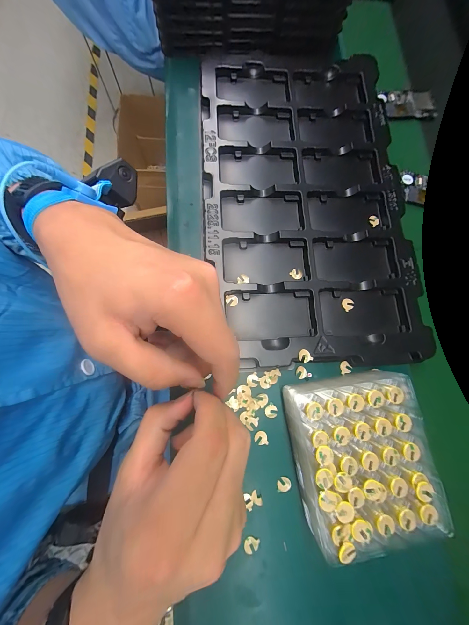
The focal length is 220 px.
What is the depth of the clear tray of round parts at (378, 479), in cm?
27.4
